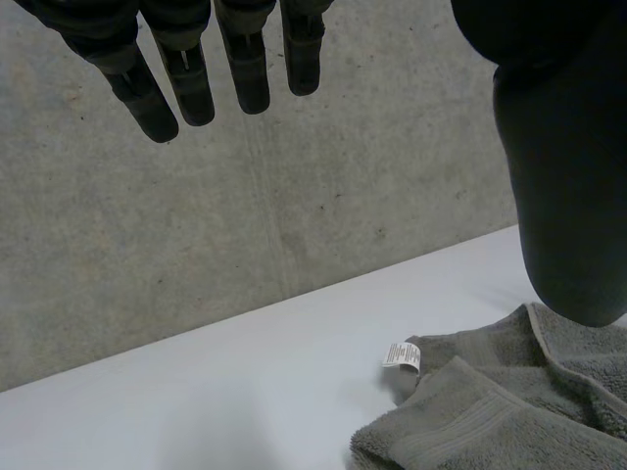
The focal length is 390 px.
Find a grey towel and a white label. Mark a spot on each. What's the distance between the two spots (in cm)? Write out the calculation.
Grey towel: at (525, 391), depth: about 37.9 cm
White label: at (402, 352), depth: about 43.8 cm
Gap across the image: about 11.2 cm
Depth gap = 43.8 - 37.9 = 5.9 cm
Distance = sqrt(gap across the image^2 + depth gap^2) = sqrt(11.2^2 + 5.9^2) = 12.7 cm
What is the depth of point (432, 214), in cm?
81.6
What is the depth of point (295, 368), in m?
0.504
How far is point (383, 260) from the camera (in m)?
0.792
